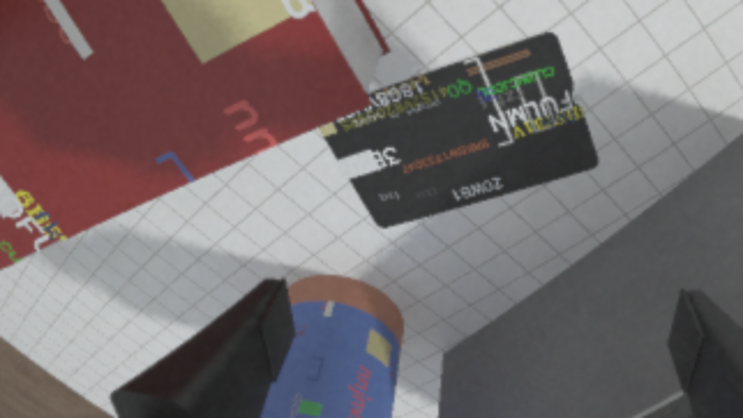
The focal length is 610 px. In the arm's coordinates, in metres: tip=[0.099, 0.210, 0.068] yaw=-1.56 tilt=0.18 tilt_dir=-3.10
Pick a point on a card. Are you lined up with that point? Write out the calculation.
Card: at (464, 132)
Spot straight below the gripper: (486, 129)
Offset right in the image: about -0.007 m
Offset up in the image: about -0.002 m
Image right, in the arm's axes = (cos(yaw), sin(yaw)) = (cos(-1.56), sin(-1.56)) = (0.011, -1.000)
Image up, in the arm's axes = (-sin(yaw), cos(yaw)) = (1.000, 0.011)
Move = offset right * image right + offset up * image up = -0.007 * (0.011, -1.000) + (-0.002) * (1.000, 0.011) = (-0.002, 0.007) m
Goal = tip + move = (0.099, 0.210) + (-0.002, 0.007) = (0.097, 0.217) m
Length of the move = sqrt((-0.002)^2 + 0.007^2) = 0.007 m
Lined up (within 0.02 m)? 0.007 < 0.02, so yes
